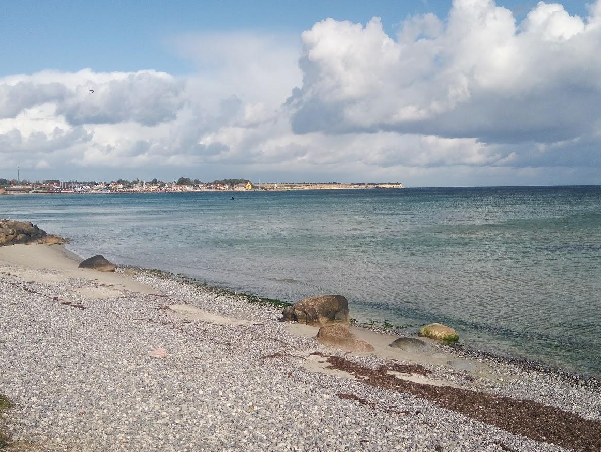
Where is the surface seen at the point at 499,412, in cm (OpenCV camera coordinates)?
(519, 487, 1363)

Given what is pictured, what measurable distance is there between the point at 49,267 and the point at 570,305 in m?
33.6

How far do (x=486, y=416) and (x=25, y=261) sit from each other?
3613 centimetres

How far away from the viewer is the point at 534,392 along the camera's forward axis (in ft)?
52.2

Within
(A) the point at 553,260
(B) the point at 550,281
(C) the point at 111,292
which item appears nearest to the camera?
(C) the point at 111,292

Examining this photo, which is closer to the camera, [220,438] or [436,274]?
[220,438]

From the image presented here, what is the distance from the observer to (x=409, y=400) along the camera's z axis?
13852 millimetres

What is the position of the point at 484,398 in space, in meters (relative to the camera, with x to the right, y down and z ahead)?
(5.22, 4.88, 14.75)

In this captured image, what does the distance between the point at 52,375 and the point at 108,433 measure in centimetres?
318

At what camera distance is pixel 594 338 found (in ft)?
72.2

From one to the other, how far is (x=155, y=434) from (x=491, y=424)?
7945 mm

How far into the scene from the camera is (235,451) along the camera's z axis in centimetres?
963

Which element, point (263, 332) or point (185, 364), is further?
point (263, 332)

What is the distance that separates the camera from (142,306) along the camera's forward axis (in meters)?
23.5

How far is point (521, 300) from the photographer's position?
28.5 metres

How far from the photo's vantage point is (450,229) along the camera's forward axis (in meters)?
68.7

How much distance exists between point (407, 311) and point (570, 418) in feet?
43.5

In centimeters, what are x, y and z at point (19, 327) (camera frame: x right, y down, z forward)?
(-895, 323, 1593)

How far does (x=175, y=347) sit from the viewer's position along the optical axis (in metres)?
16.2

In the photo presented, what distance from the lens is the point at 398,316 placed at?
85.0 ft

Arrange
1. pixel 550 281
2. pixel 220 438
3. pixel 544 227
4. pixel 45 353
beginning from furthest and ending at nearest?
pixel 544 227, pixel 550 281, pixel 45 353, pixel 220 438

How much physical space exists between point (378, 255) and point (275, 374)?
32.0 metres

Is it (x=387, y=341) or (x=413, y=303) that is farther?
(x=413, y=303)
